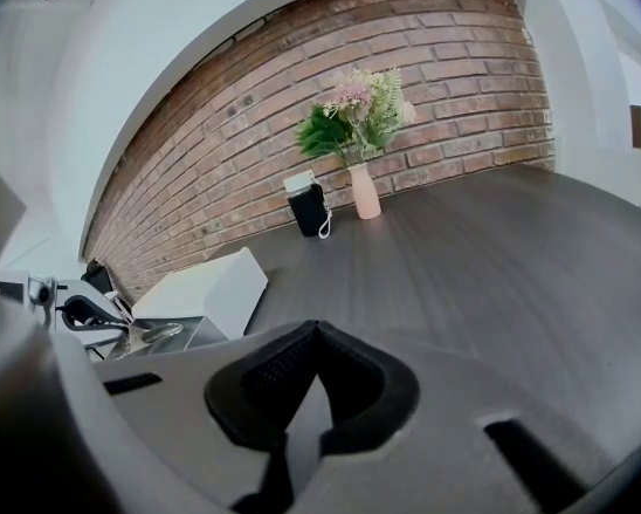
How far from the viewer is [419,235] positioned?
28.1 cm

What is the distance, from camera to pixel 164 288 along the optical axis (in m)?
0.285

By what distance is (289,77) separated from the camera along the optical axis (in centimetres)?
35.6

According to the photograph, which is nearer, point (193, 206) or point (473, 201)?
point (473, 201)

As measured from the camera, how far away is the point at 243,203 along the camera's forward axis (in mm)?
606

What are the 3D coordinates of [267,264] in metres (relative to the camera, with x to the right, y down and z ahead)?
(-0.125, 0.018, 0.406)

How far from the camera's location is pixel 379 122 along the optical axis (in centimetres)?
25.9

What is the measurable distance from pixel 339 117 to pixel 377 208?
223 mm

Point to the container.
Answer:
(171, 331)

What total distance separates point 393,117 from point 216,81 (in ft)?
1.984

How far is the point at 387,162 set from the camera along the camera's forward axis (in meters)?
0.456

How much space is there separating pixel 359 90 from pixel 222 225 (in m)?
0.685

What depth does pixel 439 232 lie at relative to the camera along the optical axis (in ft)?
0.877

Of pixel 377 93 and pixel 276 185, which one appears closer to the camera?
pixel 377 93

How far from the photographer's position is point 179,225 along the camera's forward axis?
28.57 inches

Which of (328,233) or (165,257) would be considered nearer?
(328,233)

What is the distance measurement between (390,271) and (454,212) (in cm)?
20.3

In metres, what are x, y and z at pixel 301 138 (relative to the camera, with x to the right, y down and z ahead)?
(-0.040, -0.247, 0.318)
